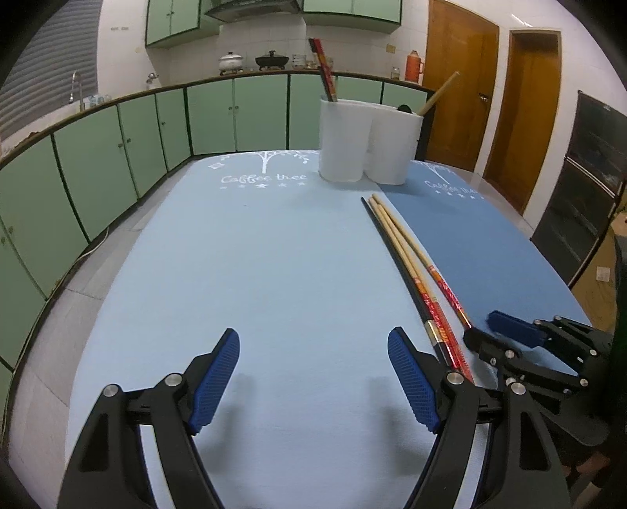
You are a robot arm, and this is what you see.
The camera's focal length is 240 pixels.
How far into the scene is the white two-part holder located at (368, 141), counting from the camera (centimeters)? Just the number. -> 30.6
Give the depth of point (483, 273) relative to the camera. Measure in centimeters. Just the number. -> 21.3
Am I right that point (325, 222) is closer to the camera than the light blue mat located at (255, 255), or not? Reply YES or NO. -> NO
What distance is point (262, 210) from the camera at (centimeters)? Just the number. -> 27.2
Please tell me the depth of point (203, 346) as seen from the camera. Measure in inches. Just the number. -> 5.7
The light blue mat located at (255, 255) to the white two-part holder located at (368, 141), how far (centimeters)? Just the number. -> 23.3
